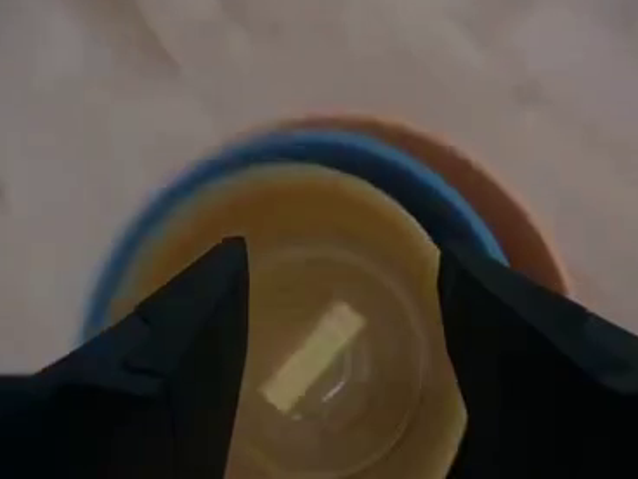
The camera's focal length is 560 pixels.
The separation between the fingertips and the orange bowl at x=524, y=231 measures 3 inches.
